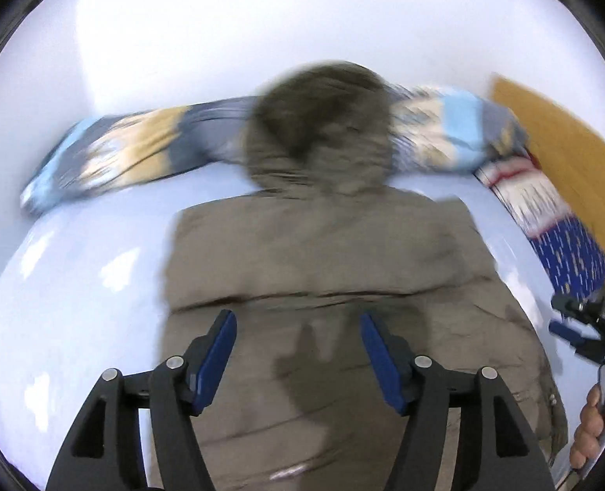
(1) Find an olive-brown padded hooded coat. Give the pixel, then the depth in inches.
Solution: (325, 271), 11 inches
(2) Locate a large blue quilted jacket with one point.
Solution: no large blue quilted jacket in this image
